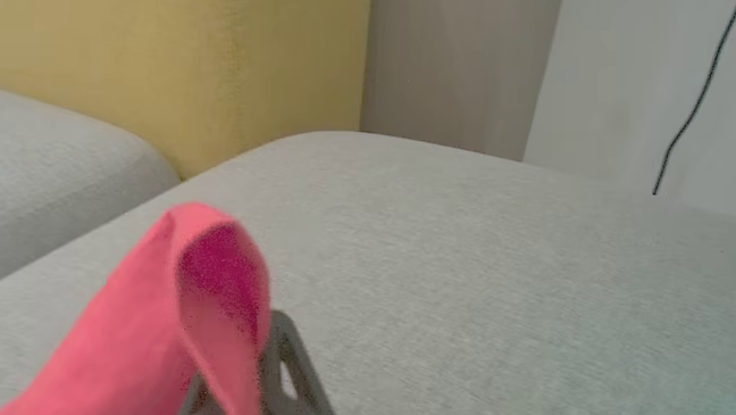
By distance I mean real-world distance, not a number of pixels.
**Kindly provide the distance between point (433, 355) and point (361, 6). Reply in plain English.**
Point (433, 355) and point (361, 6) sit about 59.7 cm from each other.

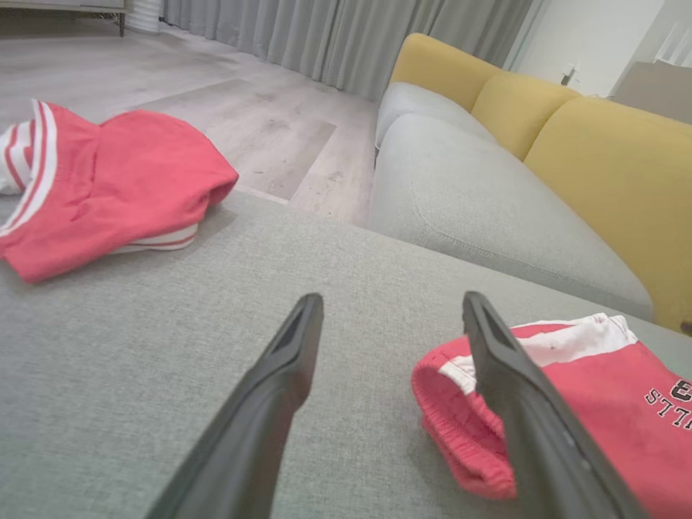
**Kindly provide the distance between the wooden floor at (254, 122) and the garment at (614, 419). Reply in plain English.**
The wooden floor at (254, 122) and the garment at (614, 419) sit about 188.4 cm from each other.

